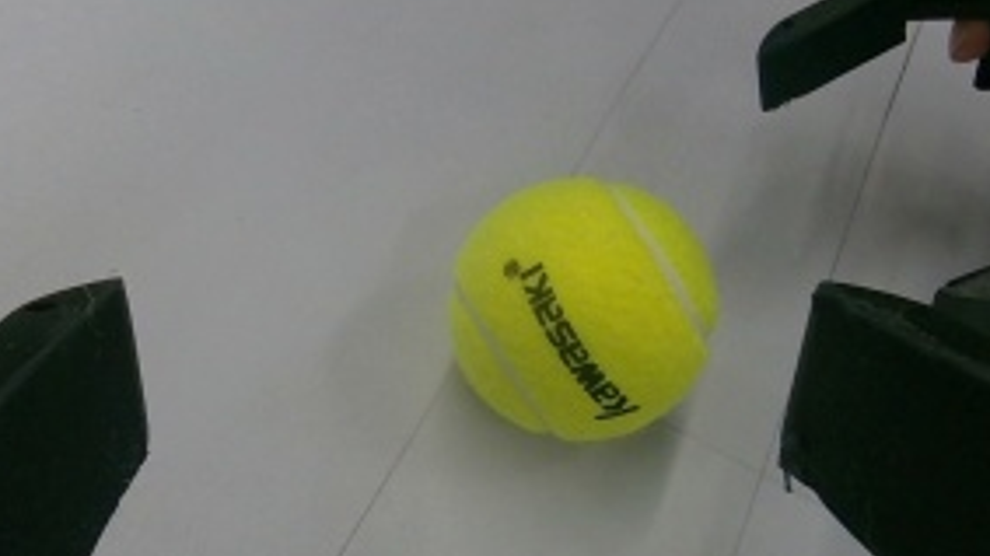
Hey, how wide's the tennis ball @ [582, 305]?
about 6.3 cm
